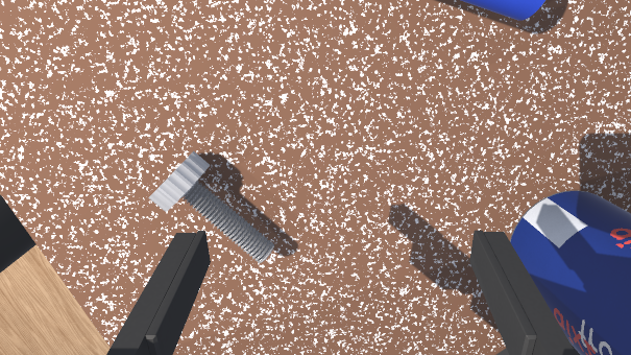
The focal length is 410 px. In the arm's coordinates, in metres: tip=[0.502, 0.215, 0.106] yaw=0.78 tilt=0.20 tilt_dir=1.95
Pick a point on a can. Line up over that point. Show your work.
Can: pixel (598, 274)
Going straight down, the gripper lands at: (322, 140)
Offset right in the image ≈ 0.108 m
Offset up in the image ≈ -0.043 m
Image right, in the arm's axes = (cos(yaw), sin(yaw)) = (cos(0.78), sin(0.78)) = (0.711, 0.703)
Image up, in the arm's axes = (-sin(yaw), cos(yaw)) = (-0.703, 0.711)
Move = offset right * image right + offset up * image up = 0.108 * (0.711, 0.703) + (-0.043) * (-0.703, 0.711) = (0.107, 0.045) m
New position = tip + move = (0.502, 0.215) + (0.107, 0.045) = (0.609, 0.260) m
Length of the move = sqrt(0.107^2 + 0.045^2) = 0.116 m
Lined up already (within 0.02 m)? 0.116 >= 0.02, so no
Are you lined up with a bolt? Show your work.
Bolt: pixel (210, 207)
Going straight down, the gripper lands at: (322, 140)
Offset right in the image ≈ -0.054 m
Offset up in the image ≈ -0.026 m
Image right, in the arm's axes = (cos(yaw), sin(yaw)) = (cos(0.78), sin(0.78)) = (0.711, 0.703)
Image up, in the arm's axes = (-sin(yaw), cos(yaw)) = (-0.703, 0.711)
Move = offset right * image right + offset up * image up = -0.054 * (0.711, 0.703) + (-0.026) * (-0.703, 0.711) = (-0.020, -0.056) m
New position = tip + move = (0.502, 0.215) + (-0.020, -0.056) = (0.482, 0.159) m
Length of the move = sqrt((-0.020)^2 + (-0.056)^2) = 0.059 m
Lined up (within 0.02 m)? 0.059 >= 0.02, so no
